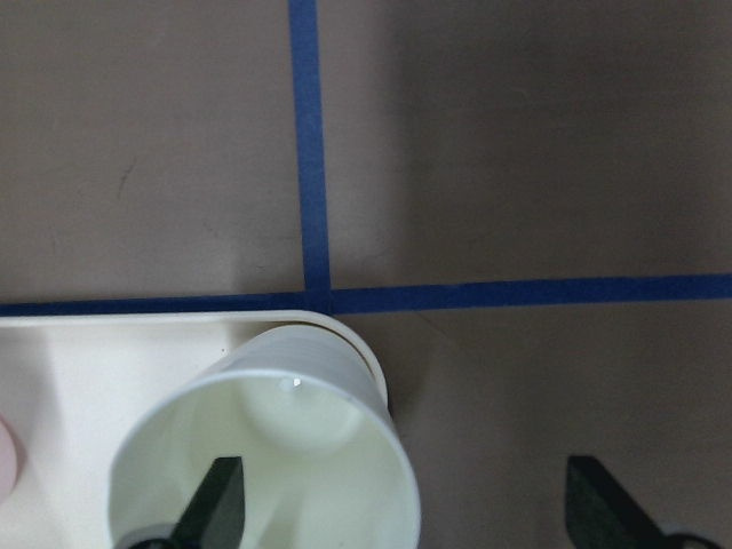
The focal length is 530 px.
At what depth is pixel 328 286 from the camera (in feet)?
0.672

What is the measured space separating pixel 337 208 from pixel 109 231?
0.087 meters

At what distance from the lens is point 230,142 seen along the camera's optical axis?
19.5 cm

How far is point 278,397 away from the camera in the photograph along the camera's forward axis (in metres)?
0.210

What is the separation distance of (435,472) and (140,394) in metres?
0.123

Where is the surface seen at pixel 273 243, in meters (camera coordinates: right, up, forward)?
(-0.036, 0.013, 0.201)

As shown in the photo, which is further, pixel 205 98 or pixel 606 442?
pixel 606 442

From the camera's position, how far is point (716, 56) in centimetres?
19.2

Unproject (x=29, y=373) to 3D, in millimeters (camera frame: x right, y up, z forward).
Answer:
(-133, -38, 206)

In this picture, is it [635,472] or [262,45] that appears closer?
[262,45]

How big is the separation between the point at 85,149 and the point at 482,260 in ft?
0.503

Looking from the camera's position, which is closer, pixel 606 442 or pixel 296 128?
pixel 296 128

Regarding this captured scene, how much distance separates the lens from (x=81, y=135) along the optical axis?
194mm

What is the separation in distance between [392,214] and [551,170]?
0.061 metres

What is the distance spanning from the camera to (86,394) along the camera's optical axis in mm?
208

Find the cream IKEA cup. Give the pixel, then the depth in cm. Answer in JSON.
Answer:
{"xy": [280, 430], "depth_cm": 21.2}

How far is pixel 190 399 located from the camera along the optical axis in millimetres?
181

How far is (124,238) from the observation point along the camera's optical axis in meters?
0.200
